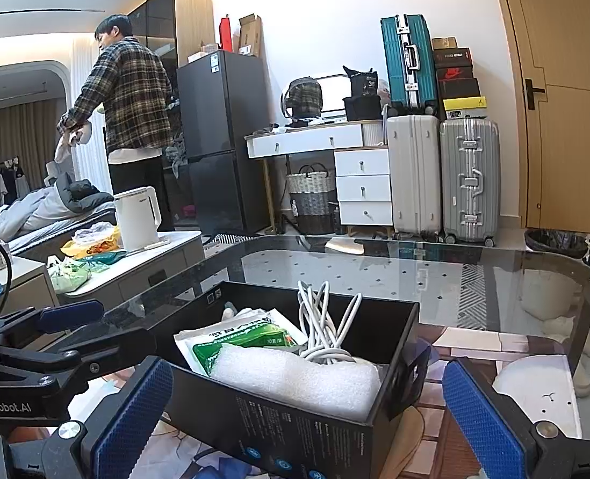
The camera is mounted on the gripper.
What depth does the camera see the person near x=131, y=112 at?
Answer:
roughly 135.5 centimeters
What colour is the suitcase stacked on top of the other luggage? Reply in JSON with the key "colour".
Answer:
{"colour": "teal"}
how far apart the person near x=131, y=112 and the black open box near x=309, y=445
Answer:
roughly 161.4 centimeters
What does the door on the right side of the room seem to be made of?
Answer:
It seems to be made of wood.
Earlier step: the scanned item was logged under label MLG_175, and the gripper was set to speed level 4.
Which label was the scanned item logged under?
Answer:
The scanned item was logged under label MLG_175.
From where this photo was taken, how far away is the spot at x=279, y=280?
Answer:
roughly 51.3 centimeters
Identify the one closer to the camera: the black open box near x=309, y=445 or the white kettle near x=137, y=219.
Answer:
the black open box
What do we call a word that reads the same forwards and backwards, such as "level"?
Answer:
A word that reads the same in both directions is called a palindrome.
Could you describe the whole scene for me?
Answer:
A robot gripper is positioned around an open box of odds and ends on a glass-topped table in a lived-in room. Behind it, a person in a plaid shirt stands near a bed and a dark fridge. Suitcases, a small white desk with drawers and a wooden door line the back of the room.
